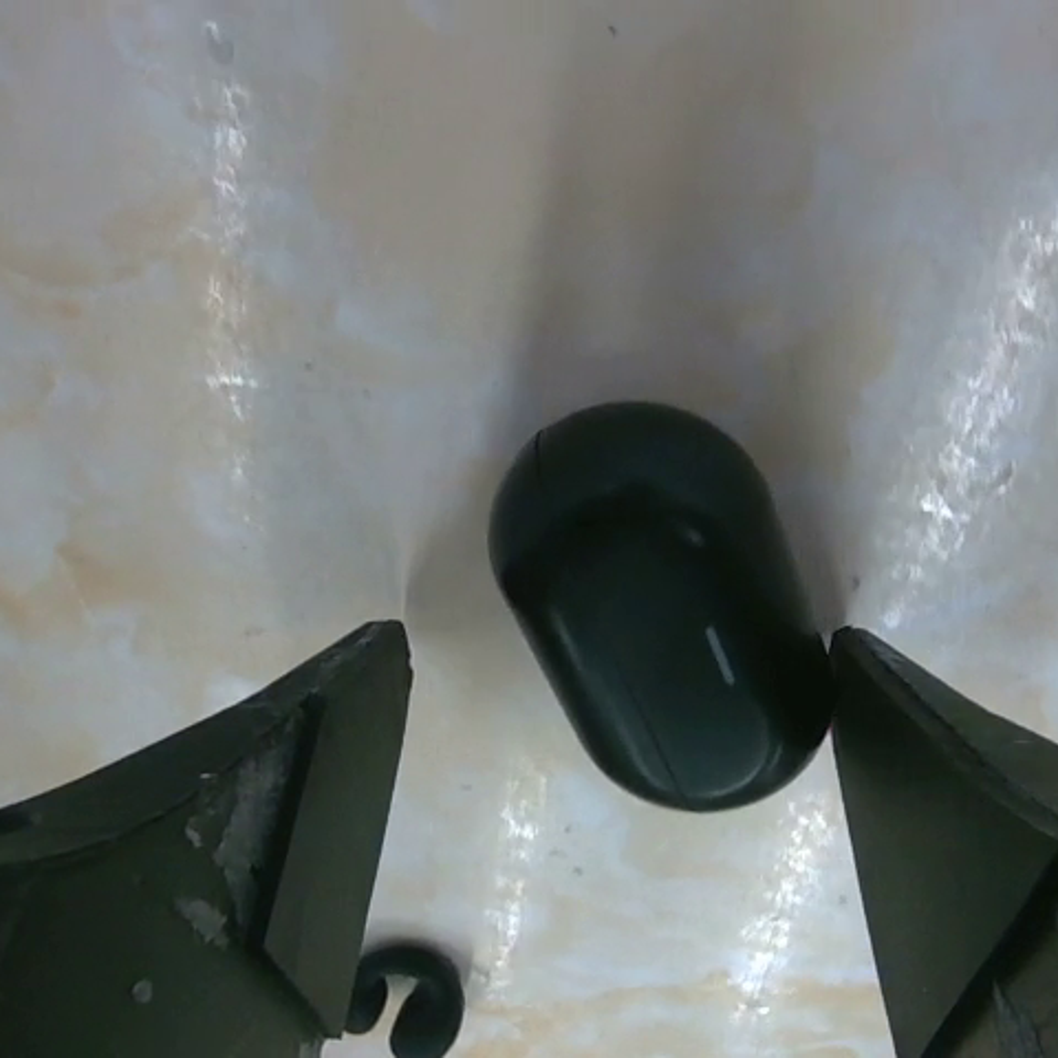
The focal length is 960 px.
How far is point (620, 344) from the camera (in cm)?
13.2
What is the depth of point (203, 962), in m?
0.079
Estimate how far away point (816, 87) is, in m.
0.115
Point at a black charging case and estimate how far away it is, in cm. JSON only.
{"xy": [662, 627], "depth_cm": 12.7}
